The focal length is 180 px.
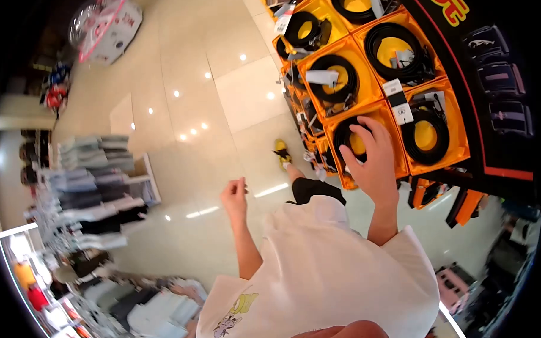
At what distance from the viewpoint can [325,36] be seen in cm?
33.4

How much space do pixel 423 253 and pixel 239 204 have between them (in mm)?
450

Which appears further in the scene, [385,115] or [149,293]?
[149,293]

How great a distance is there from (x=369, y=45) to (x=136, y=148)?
253.3 centimetres

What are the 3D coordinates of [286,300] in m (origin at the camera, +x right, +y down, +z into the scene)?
(0.025, 0.200, 0.227)

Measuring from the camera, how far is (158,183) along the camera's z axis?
1821 mm

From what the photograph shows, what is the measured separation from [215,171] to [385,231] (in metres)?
1.542

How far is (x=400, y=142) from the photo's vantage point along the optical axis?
0.273 metres

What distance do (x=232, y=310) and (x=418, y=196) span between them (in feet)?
2.470

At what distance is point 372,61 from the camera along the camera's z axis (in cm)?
26.6

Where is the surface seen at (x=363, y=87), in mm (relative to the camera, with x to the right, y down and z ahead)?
(197, -171, 324)

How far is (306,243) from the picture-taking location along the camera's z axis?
0.362 meters

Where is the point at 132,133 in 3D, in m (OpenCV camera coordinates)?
(-1.844, -0.474, 1.913)

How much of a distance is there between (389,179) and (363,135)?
0.091 m

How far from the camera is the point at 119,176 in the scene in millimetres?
1245

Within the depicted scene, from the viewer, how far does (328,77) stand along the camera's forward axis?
0.330 meters

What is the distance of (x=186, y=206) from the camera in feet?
5.807

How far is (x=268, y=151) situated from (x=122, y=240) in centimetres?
135.2

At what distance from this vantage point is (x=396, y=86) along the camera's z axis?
24.1 centimetres
